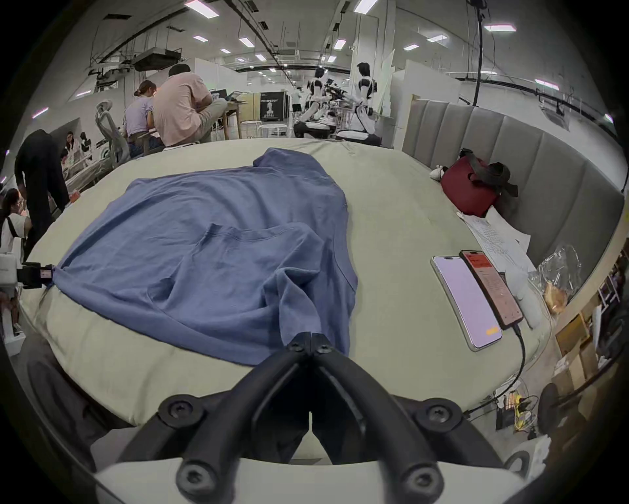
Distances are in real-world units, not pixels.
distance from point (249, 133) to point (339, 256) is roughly 2892 mm
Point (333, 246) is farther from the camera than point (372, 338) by 81 mm.
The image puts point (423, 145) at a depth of 720 mm.
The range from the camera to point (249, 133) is 2304 mm.
